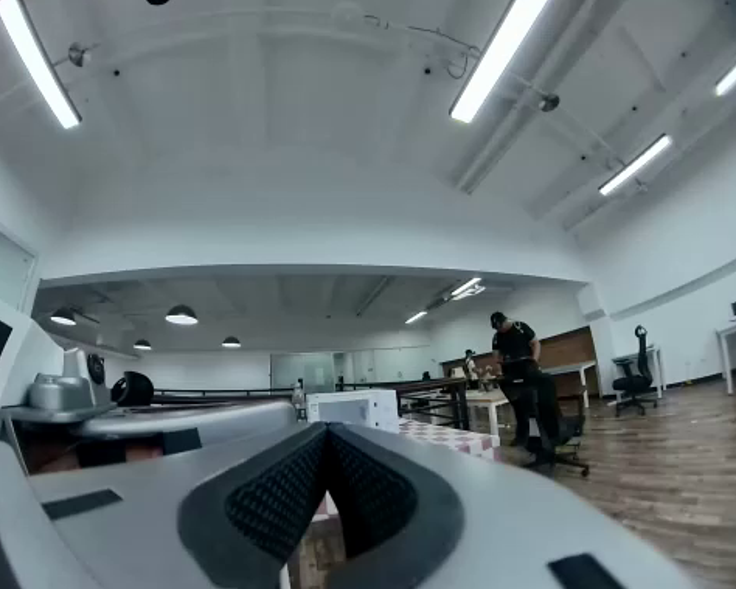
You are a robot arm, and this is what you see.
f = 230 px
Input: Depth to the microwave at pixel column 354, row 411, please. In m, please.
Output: About 1.34 metres
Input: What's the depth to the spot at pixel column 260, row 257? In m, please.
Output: About 1.99 metres
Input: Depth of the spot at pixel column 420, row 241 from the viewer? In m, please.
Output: About 2.61 metres
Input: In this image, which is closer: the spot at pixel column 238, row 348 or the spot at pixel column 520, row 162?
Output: The spot at pixel column 520, row 162
